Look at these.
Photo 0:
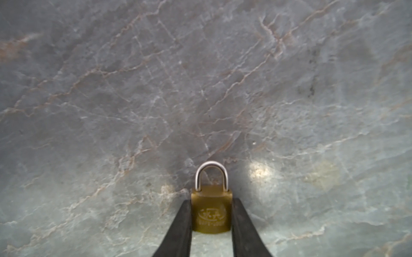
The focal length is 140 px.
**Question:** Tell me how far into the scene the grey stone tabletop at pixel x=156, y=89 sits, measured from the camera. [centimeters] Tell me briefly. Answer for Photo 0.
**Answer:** Looks like 8.6 centimeters.

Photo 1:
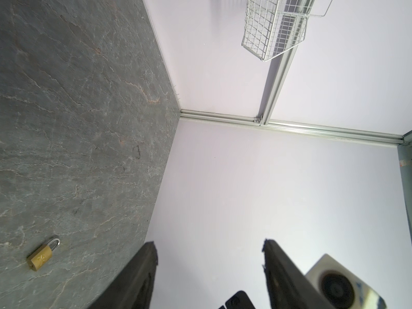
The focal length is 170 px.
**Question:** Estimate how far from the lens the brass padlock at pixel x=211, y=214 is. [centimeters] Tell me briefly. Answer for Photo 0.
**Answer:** About 8.9 centimeters from the camera.

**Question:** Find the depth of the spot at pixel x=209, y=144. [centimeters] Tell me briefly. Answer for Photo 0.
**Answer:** The spot at pixel x=209, y=144 sits about 9.1 centimeters away.

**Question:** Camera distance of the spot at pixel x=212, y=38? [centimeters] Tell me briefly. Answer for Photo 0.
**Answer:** Depth: 8.1 centimeters.

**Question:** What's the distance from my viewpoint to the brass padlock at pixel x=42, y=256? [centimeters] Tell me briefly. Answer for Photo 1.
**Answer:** Its depth is about 26.1 centimeters.

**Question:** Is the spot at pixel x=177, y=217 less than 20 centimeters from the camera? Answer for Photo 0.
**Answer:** Yes

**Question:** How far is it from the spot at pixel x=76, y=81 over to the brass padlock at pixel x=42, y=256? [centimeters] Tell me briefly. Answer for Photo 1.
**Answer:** The distance is about 25.4 centimeters.

